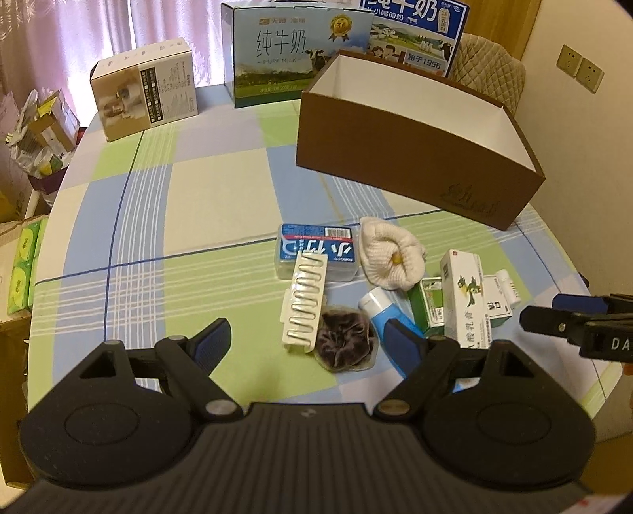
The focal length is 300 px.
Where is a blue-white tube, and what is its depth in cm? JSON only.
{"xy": [381, 312], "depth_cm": 26.6}
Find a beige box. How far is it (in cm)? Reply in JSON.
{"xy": [146, 89], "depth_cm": 38.6}
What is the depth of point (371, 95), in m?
0.52
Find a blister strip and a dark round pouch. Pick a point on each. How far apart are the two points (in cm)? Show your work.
Blister strip: at (304, 300), depth ≈ 24.6 cm
Dark round pouch: at (344, 342), depth ≈ 24.0 cm
Difference in the image plane ≈ 4.9 cm
Depth difference = 24.6 - 24.0 = 0.6 cm
Straight-line distance = √(difference in the image plane² + depth difference²) = √(4.9² + 0.6²) = 4.9 cm
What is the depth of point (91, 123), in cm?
45.5
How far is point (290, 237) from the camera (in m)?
0.30
